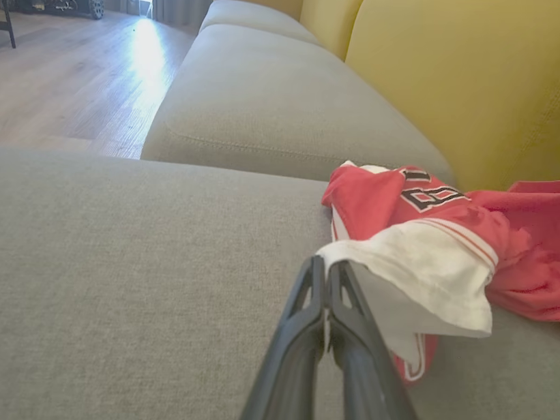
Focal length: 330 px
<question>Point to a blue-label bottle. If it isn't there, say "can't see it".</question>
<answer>can't see it</answer>
